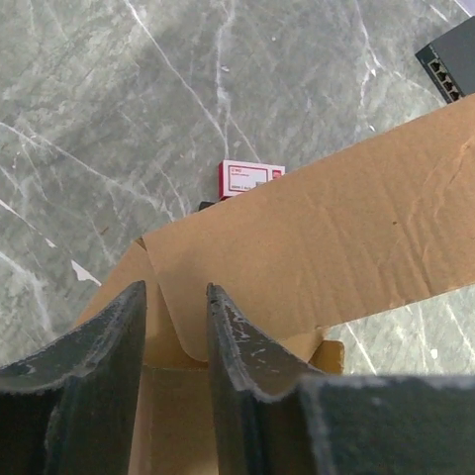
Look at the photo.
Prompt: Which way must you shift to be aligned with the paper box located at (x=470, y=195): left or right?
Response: Right

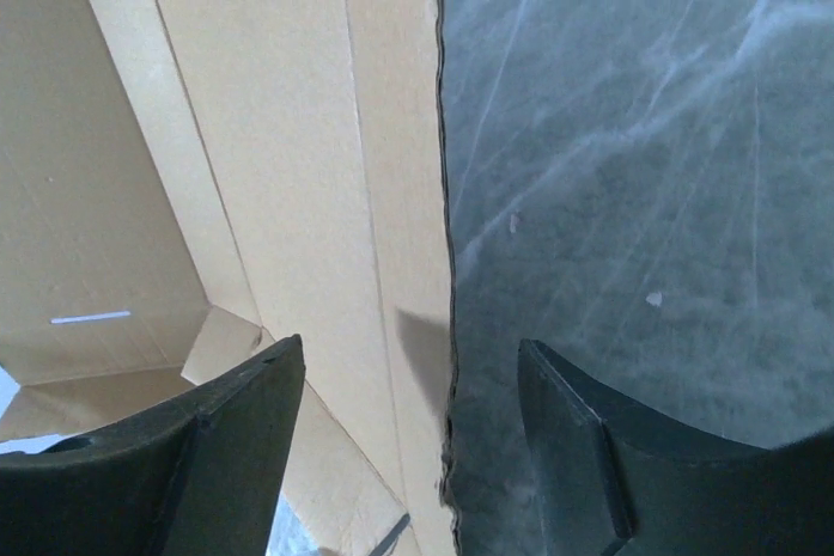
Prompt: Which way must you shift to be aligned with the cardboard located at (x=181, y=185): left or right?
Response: Left

